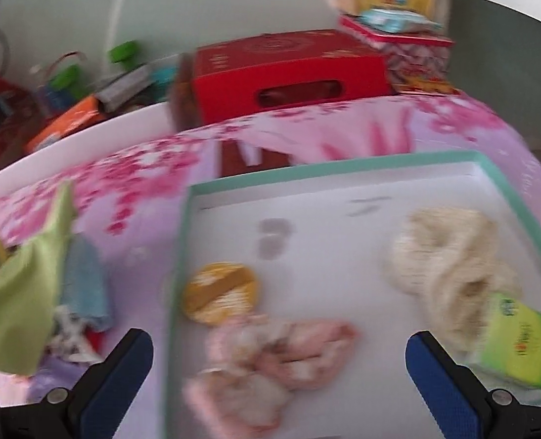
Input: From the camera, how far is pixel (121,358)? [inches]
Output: 3.1 in
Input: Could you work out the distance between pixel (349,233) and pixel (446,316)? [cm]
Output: 10.9 cm
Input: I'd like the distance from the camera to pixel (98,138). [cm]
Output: 40.7 cm
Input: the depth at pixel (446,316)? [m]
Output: 0.153 m
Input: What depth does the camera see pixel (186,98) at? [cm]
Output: 52.4 cm
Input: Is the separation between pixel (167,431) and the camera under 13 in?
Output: Yes
